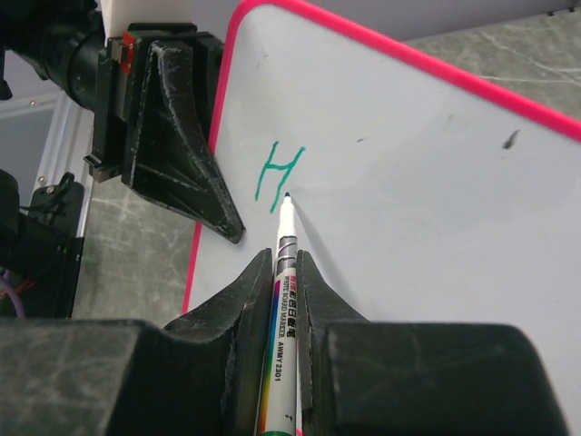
What's the length of the vector from the board at x=426, y=181 to the white marker at x=280, y=309? Reply in plain English.
Just about 8.8 cm.

I'm checking: the white marker at x=280, y=309 further than 17 cm from the camera?
Nope

Work out how far the board at x=426, y=181 is from the camera's viewpoint. Reply in plain English.
Approximately 16.0 cm.

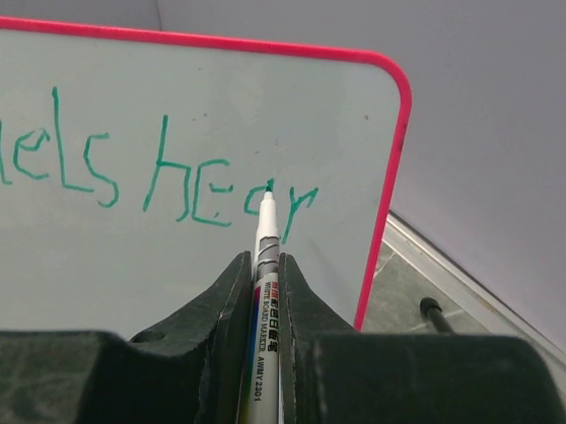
What's the length of the vector from the spot at x=487, y=219 to the slim white marker at x=267, y=233? Reply in plain English.
Just about 32.9 cm.

I'm checking: the spot at x=498, y=187 further than 60 cm from the camera?
Nope

Work out how far the spot at x=213, y=329 is from the camera's viewpoint. Reply in plain English.
Approximately 8.2 cm.

